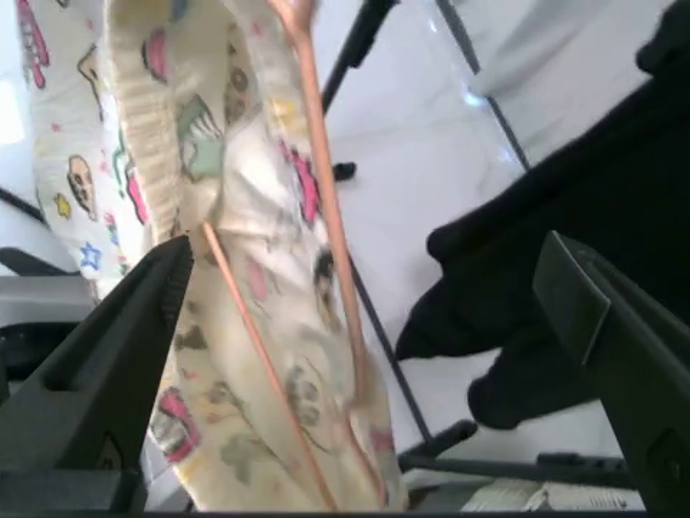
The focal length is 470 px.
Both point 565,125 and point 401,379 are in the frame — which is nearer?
point 401,379

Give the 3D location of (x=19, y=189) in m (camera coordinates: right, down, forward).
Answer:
(-0.707, -0.151, 0.973)

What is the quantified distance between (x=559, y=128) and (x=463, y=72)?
38.6 cm

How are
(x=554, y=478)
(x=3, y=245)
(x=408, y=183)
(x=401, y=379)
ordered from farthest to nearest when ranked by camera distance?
(x=408, y=183) → (x=401, y=379) → (x=3, y=245) → (x=554, y=478)

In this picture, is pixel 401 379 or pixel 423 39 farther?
pixel 423 39

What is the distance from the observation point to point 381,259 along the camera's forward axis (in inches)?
48.71

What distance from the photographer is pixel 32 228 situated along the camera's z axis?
959 mm

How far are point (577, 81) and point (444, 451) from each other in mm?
1084

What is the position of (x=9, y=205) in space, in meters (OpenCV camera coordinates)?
(-0.717, -0.115, 0.956)

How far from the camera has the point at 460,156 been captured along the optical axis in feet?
4.817

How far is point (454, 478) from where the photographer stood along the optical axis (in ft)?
2.982

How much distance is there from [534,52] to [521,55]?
0.037 meters

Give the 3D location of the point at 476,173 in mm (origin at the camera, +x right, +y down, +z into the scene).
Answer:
(409, -268, 1465)

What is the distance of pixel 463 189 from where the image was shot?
1.425 meters

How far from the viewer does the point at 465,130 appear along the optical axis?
4.965ft

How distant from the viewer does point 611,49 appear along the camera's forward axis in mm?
1239

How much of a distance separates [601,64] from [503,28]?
351 millimetres

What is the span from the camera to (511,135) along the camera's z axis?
1.543 m

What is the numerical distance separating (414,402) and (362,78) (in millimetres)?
964

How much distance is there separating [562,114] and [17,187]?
1454mm

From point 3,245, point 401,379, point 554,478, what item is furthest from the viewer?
point 401,379

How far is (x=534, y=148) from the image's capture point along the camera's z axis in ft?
4.912

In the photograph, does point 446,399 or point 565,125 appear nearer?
point 446,399
